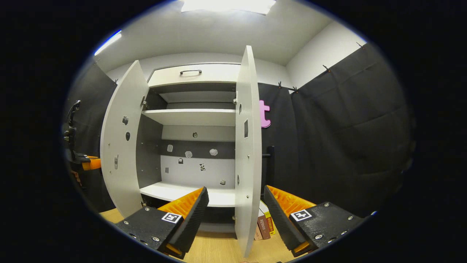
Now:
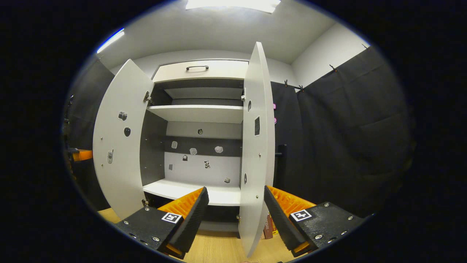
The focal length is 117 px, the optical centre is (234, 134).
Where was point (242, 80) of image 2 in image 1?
[234, 83]
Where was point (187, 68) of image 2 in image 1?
[181, 72]
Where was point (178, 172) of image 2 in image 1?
[174, 175]
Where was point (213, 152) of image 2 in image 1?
[208, 154]
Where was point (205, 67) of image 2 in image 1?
[199, 71]
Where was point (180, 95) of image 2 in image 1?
[175, 99]
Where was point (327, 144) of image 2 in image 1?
[322, 144]
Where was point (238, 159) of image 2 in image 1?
[232, 161]
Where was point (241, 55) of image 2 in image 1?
[235, 58]
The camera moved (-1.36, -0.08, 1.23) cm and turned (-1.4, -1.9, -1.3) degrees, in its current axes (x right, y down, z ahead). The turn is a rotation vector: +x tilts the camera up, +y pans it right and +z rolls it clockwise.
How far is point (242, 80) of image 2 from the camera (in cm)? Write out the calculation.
Same point in image 1: (234, 83)
Lens distortion: too large to triangulate
Depth ≈ 52.0 cm
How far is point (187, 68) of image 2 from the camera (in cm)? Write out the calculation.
Same point in image 1: (181, 72)
Lens distortion: too large to triangulate
Depth ≈ 46.8 cm
